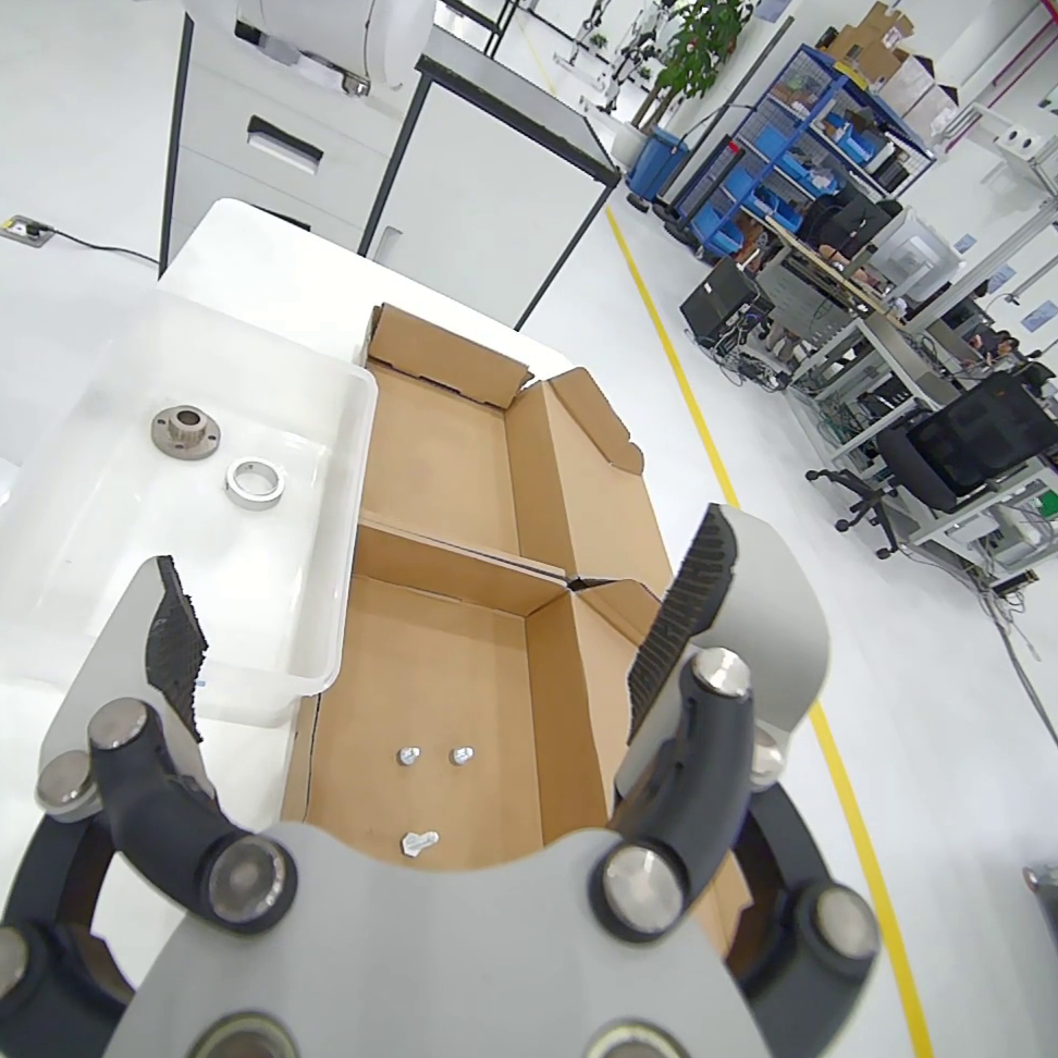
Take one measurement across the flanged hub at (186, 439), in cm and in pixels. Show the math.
Actual span ≈ 4.7 cm
Edge pixels: (186, 406), (186, 459)
Span in pixels = 459 - 406 = 53 px
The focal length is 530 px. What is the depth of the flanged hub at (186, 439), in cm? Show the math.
Depth = focal length × actual span / span in pixels = 530 × 4.7 / 53 = 47.0 cm
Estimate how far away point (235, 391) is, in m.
0.485
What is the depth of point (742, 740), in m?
0.071
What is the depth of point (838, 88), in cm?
413.5
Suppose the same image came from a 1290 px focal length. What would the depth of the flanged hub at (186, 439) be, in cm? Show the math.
Depth = focal length × actual span / span in pixels = 1290 × 4.7 / 53 = 114.4 cm
